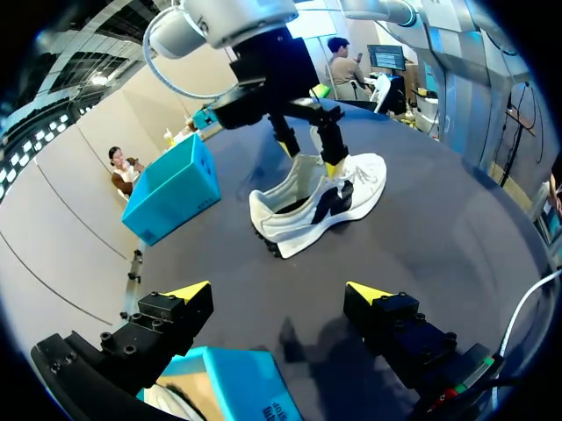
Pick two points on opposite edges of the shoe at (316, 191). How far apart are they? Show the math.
Physical size ≈ 13.4 cm
Opposite edges: (297, 155), (335, 224)
Size in pixels = √((335 - 297)² + (224 - 155)²) = 79 px
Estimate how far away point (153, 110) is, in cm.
179.6
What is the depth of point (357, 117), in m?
0.578
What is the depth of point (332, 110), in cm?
15.0
